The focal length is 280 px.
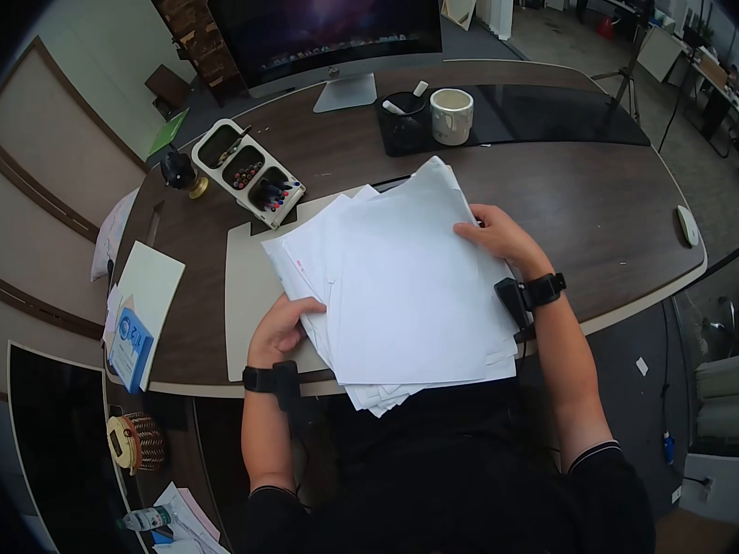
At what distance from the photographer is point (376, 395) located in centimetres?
36.8

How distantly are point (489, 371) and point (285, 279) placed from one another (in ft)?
1.068

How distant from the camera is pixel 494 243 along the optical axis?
347 millimetres

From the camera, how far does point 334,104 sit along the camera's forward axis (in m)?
0.654

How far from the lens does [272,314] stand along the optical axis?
0.381 metres

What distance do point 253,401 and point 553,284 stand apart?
17.11 inches

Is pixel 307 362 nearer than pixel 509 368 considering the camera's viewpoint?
No

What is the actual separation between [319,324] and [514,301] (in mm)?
279

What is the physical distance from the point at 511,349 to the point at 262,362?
35.6cm

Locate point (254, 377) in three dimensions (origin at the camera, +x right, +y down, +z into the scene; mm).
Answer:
(-163, 141, 358)

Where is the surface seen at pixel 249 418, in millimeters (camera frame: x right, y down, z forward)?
(-177, 203, 348)

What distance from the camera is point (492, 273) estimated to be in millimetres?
403

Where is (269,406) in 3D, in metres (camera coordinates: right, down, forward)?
(-0.145, 0.184, 0.359)

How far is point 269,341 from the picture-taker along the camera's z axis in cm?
37.0

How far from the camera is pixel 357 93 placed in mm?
659

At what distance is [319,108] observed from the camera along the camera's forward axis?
662 millimetres

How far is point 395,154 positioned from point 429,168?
0.639 feet

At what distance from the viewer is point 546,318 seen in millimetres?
314

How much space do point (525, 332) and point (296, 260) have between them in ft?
1.206
